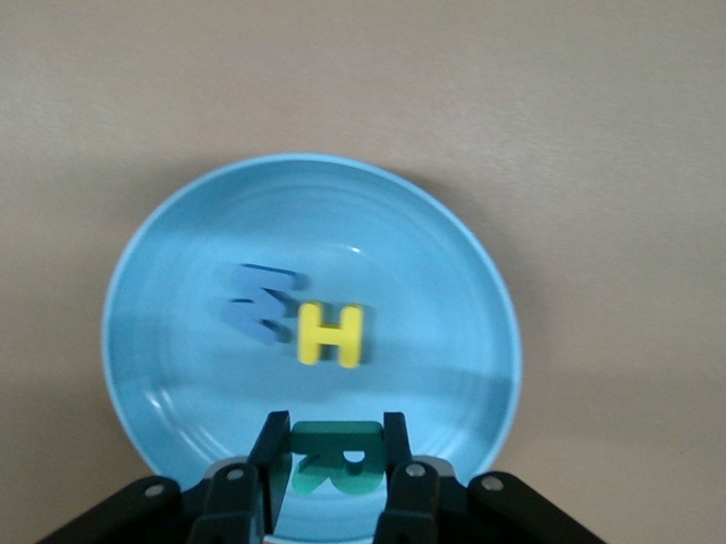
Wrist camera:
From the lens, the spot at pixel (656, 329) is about 21.5cm away.
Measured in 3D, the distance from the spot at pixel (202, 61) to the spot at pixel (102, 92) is 5.2cm.
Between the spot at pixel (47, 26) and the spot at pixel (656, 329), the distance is 32.8cm.
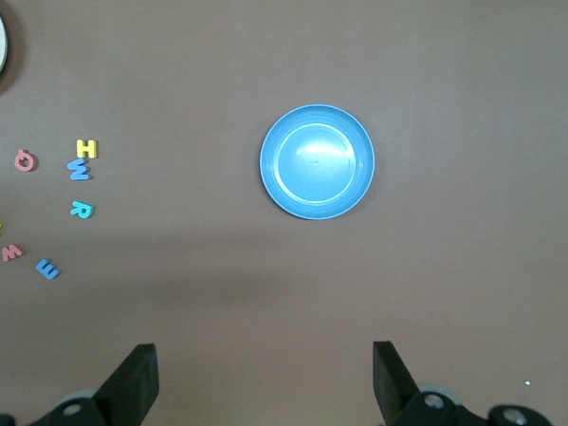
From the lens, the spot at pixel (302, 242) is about 66.9cm away.
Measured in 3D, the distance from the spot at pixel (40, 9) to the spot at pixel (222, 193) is 44.4cm.
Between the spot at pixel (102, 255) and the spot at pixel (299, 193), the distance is 38.0cm.
